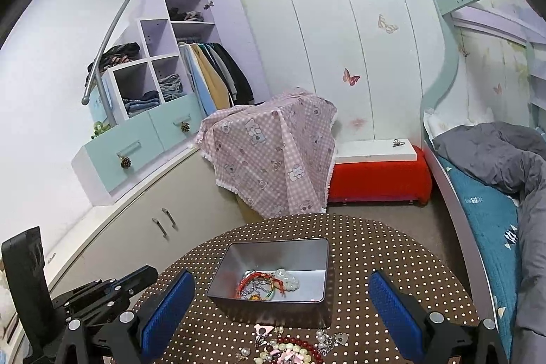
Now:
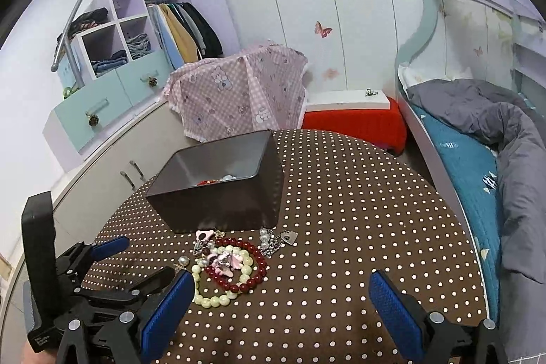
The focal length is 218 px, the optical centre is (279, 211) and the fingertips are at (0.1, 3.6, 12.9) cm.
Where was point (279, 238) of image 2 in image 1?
[333, 339]
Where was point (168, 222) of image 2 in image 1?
[227, 313]
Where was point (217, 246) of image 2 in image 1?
[278, 343]
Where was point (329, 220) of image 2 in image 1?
[374, 322]
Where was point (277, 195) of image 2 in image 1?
[331, 295]
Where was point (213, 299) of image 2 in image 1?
out of view
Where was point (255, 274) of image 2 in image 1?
out of view
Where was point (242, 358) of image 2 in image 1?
out of view
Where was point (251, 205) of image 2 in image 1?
[309, 309]
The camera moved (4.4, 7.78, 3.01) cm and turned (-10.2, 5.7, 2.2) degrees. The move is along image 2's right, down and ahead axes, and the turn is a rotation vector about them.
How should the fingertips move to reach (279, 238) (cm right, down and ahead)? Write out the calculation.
Match in image 1: (333, 339)
Lens distortion: too large to triangulate
Estimated depth: about 21.3 cm
Right of the camera = (x - centre x) * depth / focal length = (279 - 279) * 21.3 / 218 = 0.0 cm
Down from the camera = (y - centre y) * depth / focal length = (238 - 211) * 21.3 / 218 = 2.6 cm
From the fingertips = (right, down, depth) - fingertips = (0.0, 2.6, 21.3) - (0.1, 3.6, 12.9) = (-0.1, -1.0, 8.4) cm
Between the fingers? no
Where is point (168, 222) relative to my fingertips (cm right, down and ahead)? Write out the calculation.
Match in image 1: (227, 313)
Lens distortion: too large to triangulate
Estimated depth: about 23.9 cm
Right of the camera: about -13.5 cm
Down from the camera: about 1.3 cm
From the fingertips = (right, down, depth) - fingertips = (-13.5, 1.3, 23.9) - (0.1, 3.6, 12.9) = (-13.6, -2.3, 11.0) cm
Between the fingers? no
